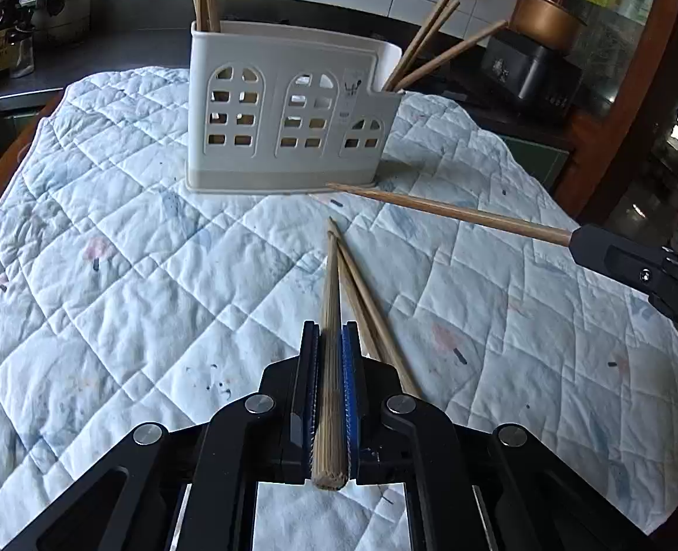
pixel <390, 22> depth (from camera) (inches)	38.6
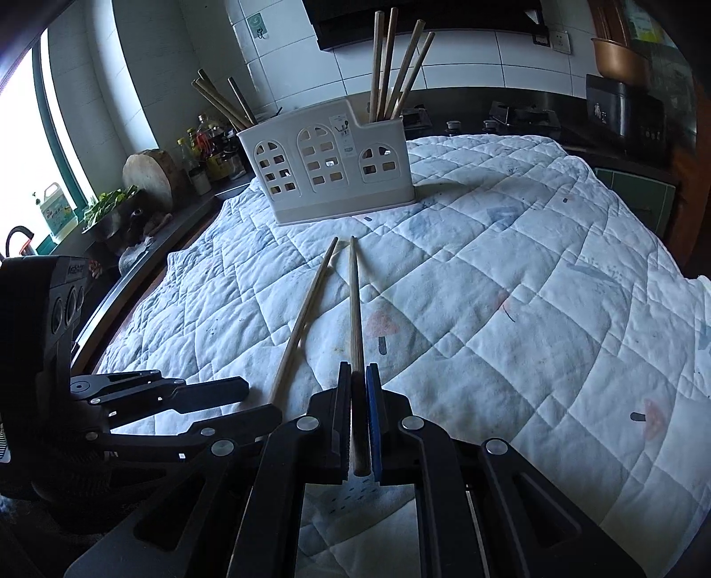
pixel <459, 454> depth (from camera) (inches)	2.7
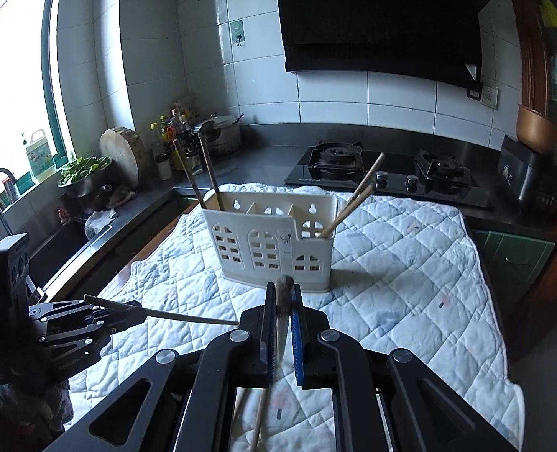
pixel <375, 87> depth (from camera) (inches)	33.9
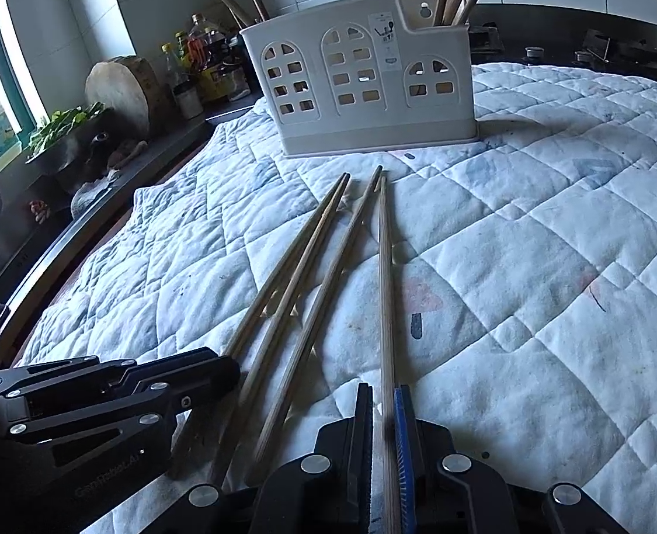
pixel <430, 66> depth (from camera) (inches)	9.9
